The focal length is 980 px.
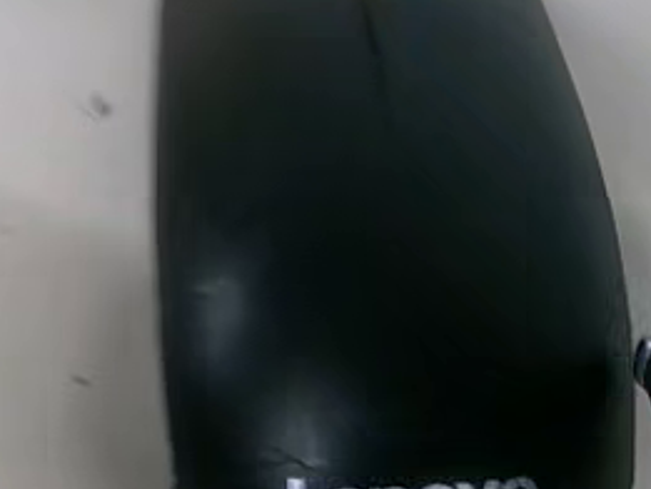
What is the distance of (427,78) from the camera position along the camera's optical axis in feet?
0.39

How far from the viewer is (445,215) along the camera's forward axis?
0.11 meters

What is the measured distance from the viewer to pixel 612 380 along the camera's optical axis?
106 mm

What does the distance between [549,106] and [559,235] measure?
0.02 metres

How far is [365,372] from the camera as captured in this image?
98mm

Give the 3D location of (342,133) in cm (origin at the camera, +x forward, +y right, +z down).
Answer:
(11.3, 0.2, -1.2)

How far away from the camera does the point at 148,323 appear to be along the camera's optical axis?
0.394ft

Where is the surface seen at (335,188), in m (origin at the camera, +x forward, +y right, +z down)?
(0.108, 0.001, -0.006)

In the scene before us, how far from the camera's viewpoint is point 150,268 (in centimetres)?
12.4

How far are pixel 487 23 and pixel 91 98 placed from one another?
5.5cm

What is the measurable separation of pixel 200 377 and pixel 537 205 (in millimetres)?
42

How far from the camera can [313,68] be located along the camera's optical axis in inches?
4.66

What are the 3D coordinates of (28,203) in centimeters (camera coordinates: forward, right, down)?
(12.8, -4.0, -0.6)

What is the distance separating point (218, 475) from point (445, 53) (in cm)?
5.7

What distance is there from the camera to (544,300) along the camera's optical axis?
0.342ft

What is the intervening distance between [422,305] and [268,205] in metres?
0.02

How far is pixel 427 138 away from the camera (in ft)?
0.37
